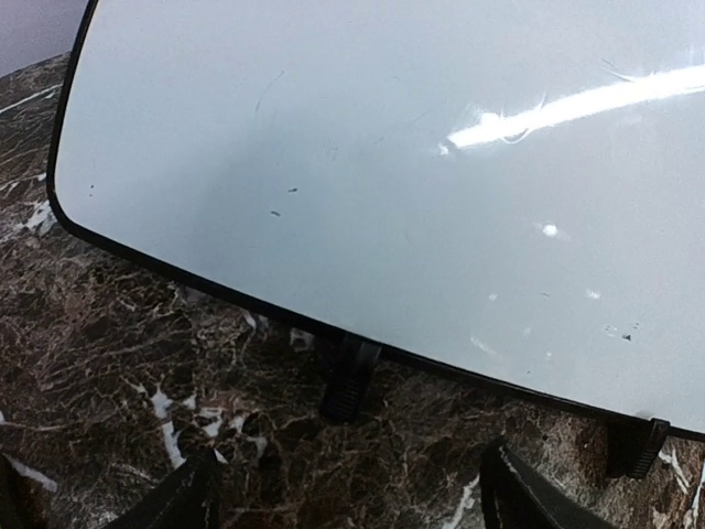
Need depth of point (435,384) from the camera.
A: 23.4 cm
B: 35.5 cm
C: 15.4 cm
Answer: C
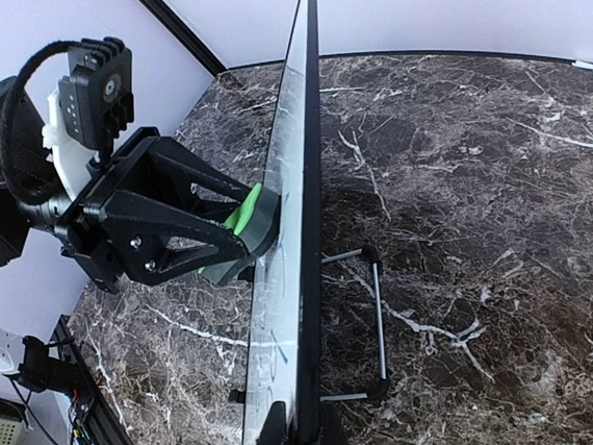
Need depth of point (174,325) from the camera.
A: 32.2 cm
B: 47.1 cm
C: 69.0 cm
D: 22.0 cm
Answer: B
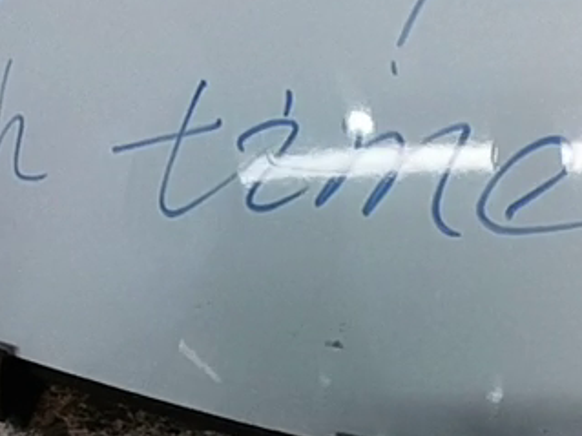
Need depth of point (537,75) from the camera.
A: 16.0 cm
B: 8.7 cm
Answer: A
